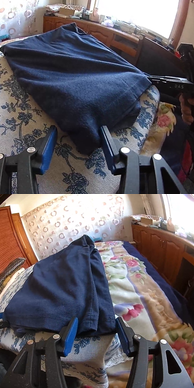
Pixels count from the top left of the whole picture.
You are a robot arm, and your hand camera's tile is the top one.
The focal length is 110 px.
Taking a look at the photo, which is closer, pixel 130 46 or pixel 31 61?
pixel 31 61

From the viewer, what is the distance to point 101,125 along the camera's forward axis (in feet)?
0.395

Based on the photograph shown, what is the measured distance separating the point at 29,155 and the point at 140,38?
0.774m

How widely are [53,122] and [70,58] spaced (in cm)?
10.4

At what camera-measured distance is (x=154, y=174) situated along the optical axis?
0.054 meters

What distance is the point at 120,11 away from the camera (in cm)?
130.6

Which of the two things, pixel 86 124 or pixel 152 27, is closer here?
pixel 86 124

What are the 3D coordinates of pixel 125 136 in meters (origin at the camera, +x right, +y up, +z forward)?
(0.040, -0.052, 0.145)

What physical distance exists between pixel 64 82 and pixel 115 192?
0.480 feet

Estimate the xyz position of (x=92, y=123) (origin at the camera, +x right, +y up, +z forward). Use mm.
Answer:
(-4, -26, 109)

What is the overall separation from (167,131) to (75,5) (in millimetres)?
2063

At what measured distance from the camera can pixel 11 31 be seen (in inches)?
47.89

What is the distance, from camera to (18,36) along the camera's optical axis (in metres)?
1.361

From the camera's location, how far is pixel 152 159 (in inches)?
2.66

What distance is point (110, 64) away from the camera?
19.3cm

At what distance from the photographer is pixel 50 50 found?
0.652ft

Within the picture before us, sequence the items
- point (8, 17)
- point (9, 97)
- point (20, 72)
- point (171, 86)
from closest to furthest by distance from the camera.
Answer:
point (9, 97) → point (20, 72) → point (171, 86) → point (8, 17)
